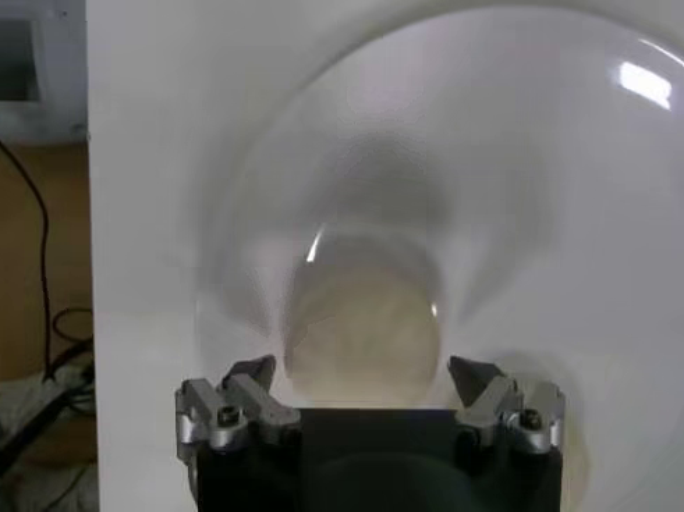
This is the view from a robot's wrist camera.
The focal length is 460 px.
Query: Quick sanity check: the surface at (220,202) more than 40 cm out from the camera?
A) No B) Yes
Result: A) No
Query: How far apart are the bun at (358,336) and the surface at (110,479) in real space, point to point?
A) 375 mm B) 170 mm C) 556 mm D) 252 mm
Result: B) 170 mm
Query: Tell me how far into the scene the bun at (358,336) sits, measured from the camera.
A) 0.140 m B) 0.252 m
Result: B) 0.252 m
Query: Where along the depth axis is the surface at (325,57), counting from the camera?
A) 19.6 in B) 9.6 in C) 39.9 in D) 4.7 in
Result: B) 9.6 in
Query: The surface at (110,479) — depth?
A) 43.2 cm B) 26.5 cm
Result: B) 26.5 cm
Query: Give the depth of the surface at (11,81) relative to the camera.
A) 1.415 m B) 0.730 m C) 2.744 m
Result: B) 0.730 m
